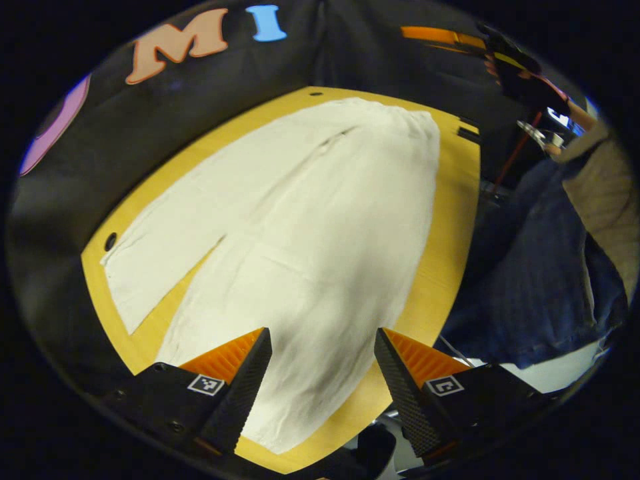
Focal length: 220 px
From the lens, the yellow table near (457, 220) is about 284 millimeters away.
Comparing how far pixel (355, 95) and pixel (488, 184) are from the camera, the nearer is pixel (355, 95).
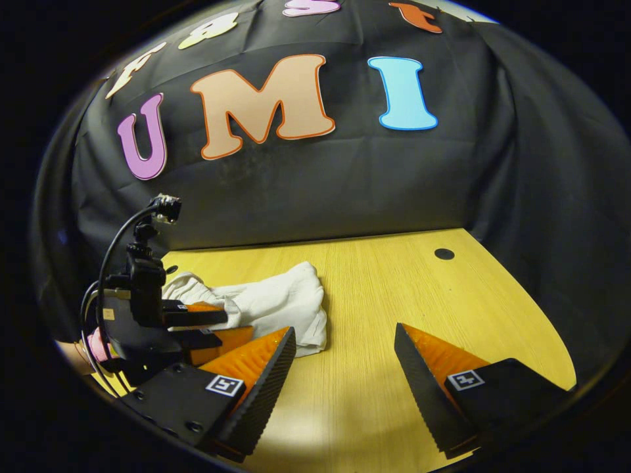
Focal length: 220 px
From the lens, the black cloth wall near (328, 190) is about 534 millimeters away.
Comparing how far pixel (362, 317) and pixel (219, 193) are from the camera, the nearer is pixel (362, 317).
